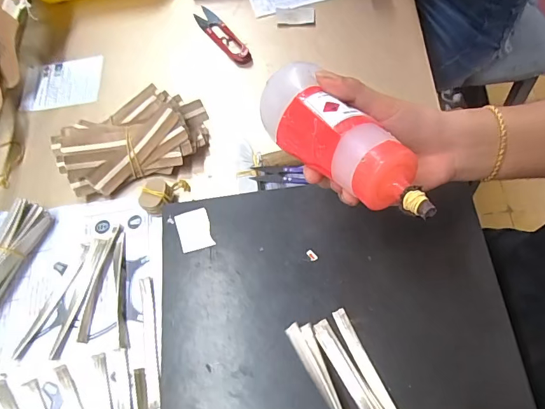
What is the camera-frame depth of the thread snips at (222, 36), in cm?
52.2
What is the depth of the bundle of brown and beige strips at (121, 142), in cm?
44.6
